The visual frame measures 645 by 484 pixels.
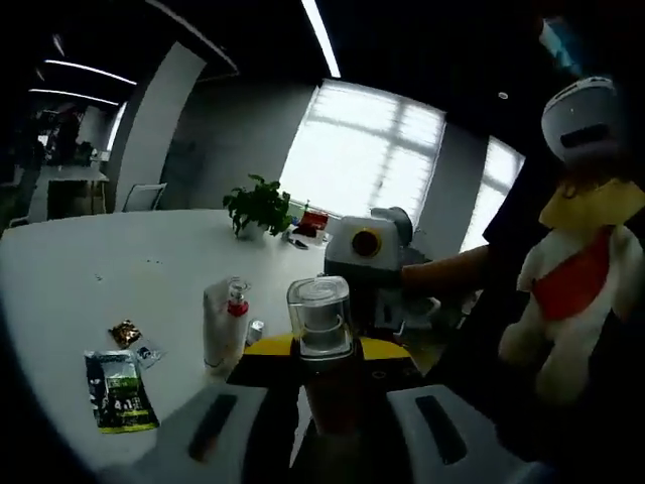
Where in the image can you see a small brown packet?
(125, 333)

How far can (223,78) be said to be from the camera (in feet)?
8.301

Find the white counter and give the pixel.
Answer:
[121, 272]

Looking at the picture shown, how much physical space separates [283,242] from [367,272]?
112.3 centimetres

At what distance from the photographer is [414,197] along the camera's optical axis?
2409 millimetres

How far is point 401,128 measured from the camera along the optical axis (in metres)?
2.310

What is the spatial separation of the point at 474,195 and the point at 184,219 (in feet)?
9.720

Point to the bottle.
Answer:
[320, 321]

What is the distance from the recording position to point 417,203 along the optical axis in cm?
241.3

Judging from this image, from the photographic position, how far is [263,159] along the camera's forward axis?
2608mm

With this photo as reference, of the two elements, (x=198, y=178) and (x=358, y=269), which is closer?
(x=358, y=269)

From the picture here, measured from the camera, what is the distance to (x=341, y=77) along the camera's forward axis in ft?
7.573

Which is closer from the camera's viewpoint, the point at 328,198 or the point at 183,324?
the point at 183,324

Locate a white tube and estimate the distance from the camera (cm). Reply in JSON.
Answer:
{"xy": [215, 329], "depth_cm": 25.7}

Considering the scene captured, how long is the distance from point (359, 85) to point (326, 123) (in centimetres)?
76.5

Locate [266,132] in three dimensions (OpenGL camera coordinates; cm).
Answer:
(-83.2, 148.3, -255.7)

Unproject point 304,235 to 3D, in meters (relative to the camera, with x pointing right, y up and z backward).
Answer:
(-0.179, 0.048, -1.676)

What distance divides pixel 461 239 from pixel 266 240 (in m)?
2.290

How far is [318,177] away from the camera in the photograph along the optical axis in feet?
8.458

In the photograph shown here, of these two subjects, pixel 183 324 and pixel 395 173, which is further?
pixel 395 173

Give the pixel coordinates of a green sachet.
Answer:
(121, 388)

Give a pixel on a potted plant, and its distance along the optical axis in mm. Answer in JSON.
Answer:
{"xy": [258, 209], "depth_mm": 1021}

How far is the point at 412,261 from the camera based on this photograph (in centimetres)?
176.2
